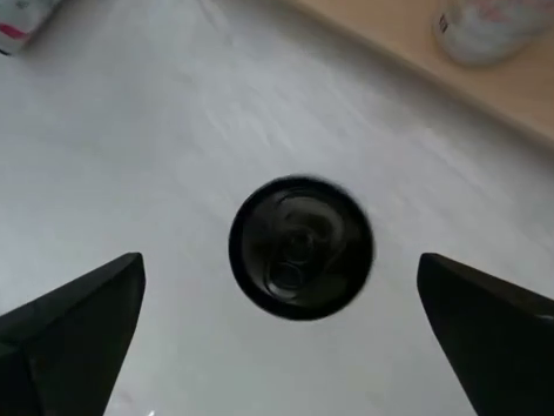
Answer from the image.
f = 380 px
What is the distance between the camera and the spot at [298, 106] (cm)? I'd estimate 29.8cm.
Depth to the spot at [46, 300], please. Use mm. 71mm or so.
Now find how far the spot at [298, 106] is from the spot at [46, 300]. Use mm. 255mm
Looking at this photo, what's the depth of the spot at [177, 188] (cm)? Depth: 31.1cm.
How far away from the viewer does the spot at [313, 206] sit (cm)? It's about 14.5cm away.
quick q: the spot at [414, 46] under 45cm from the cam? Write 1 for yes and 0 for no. 1
